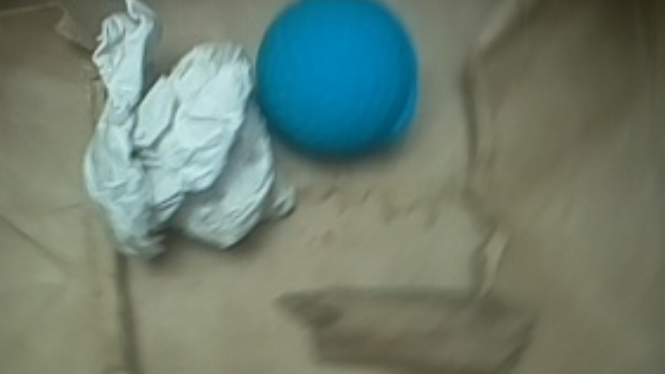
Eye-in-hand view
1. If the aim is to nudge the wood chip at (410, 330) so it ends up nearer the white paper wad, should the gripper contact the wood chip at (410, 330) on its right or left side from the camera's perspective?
Right
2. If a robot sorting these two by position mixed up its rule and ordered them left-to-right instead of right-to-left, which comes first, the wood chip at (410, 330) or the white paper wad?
The white paper wad
